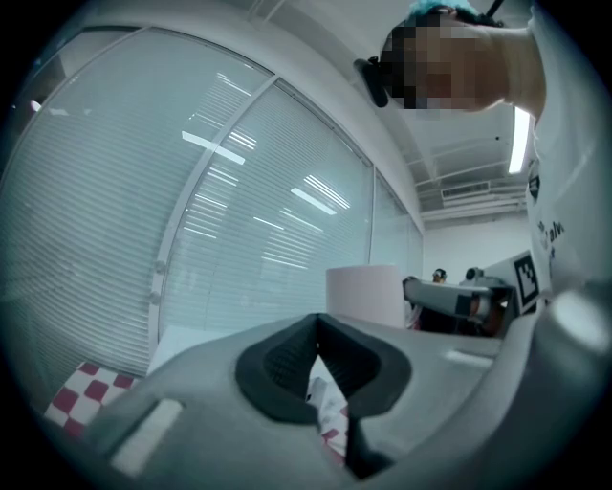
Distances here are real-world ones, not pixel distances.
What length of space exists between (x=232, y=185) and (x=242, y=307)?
0.48m

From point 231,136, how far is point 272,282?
66.3cm

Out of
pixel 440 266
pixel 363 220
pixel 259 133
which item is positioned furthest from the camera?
pixel 440 266

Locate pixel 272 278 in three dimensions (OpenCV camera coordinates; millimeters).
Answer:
(-154, 142, 594)

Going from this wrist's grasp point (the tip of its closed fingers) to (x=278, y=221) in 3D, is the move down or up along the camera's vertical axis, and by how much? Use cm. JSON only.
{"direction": "up", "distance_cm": 15.7}

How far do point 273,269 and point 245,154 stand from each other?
519 mm

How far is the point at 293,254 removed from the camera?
0.67 metres

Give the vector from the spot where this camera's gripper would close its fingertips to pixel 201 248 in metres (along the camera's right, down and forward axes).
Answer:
(-0.376, -0.041, 0.320)

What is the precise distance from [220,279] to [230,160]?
47.5cm

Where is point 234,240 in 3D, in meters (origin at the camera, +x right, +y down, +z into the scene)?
(-0.277, -0.015, 0.507)

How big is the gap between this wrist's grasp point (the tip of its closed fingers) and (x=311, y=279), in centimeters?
62.7

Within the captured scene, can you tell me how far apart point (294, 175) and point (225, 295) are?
0.63 m

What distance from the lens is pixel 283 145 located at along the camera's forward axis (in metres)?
0.67

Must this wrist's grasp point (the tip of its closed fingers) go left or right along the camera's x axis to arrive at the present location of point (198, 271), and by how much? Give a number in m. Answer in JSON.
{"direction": "left", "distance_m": 0.383}

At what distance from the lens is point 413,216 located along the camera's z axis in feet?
7.03

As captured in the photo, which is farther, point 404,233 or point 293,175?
point 404,233

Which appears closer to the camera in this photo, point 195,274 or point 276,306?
point 195,274

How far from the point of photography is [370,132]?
1.38 m

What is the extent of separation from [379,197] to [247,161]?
1.25 meters

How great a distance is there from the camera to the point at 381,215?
4.289 feet

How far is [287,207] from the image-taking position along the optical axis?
66.5 centimetres

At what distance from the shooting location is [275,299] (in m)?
0.60

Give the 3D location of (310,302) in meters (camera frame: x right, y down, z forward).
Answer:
(0.009, 0.300, 0.711)

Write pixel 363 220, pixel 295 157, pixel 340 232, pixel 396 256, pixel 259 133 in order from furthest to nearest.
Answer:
pixel 396 256, pixel 363 220, pixel 340 232, pixel 295 157, pixel 259 133

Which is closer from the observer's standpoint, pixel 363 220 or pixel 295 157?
pixel 295 157

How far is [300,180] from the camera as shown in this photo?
2.383ft

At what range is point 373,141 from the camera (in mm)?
1388
